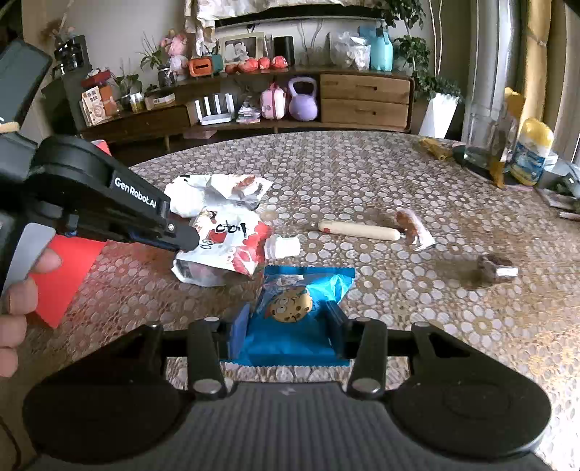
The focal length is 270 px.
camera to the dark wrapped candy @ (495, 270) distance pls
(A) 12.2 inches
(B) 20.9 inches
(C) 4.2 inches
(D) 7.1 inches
(D)
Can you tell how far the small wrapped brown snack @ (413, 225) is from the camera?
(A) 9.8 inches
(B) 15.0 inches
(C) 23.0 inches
(A)
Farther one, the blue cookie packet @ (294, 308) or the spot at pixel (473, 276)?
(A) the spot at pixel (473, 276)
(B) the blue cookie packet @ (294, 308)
(A)
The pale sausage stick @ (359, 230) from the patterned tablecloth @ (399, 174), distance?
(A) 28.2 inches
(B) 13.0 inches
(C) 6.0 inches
(C)
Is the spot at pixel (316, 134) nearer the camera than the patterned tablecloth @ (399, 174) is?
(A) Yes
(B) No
(B)
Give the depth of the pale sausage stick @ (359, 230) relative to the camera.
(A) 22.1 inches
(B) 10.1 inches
(B)
